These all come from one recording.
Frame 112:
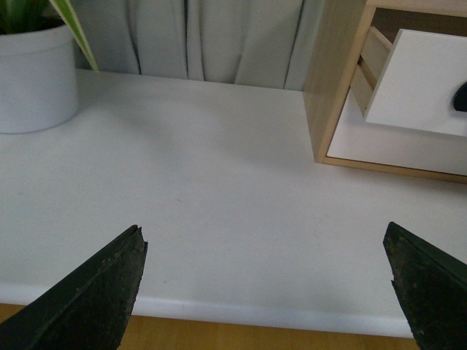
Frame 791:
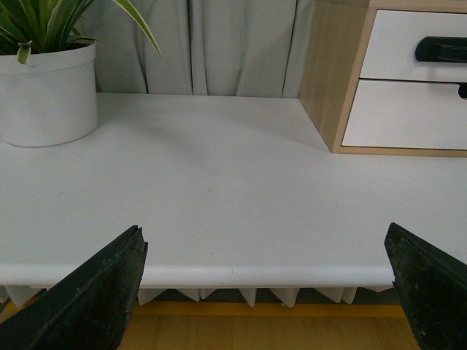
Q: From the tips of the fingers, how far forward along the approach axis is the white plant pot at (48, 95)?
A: 32.5 cm in the pointing direction.
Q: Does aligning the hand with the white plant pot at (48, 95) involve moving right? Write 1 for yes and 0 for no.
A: 0
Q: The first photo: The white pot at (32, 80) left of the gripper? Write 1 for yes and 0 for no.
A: 1
